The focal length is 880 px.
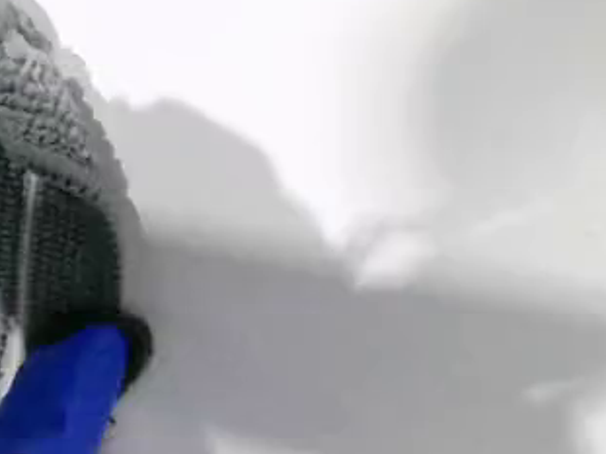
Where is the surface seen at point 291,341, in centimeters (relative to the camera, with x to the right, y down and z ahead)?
(-0.2, 1.8, 13.5)

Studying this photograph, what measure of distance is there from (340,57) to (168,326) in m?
0.050

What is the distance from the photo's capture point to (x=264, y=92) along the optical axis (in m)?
0.127

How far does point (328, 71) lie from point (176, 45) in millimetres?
23

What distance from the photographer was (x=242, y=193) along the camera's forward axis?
5.16 inches

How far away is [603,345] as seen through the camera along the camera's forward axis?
126mm

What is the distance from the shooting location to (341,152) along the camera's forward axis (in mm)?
127

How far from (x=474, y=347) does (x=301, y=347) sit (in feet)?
0.082

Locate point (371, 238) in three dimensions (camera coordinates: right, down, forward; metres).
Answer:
(0.010, 0.002, 0.129)

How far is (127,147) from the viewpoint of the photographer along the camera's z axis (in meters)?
0.134

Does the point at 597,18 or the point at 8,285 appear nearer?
the point at 597,18

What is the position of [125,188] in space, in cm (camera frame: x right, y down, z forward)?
(-2.8, -0.6, 13.5)

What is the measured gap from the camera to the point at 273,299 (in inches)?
5.28

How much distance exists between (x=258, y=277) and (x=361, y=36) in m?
0.038

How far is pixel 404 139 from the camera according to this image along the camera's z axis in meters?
0.125

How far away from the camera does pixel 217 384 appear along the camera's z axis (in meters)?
0.139

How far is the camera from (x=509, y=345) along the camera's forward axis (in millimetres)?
128

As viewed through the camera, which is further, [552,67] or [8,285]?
[8,285]

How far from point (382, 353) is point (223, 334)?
0.025m

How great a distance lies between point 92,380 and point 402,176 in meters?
0.054
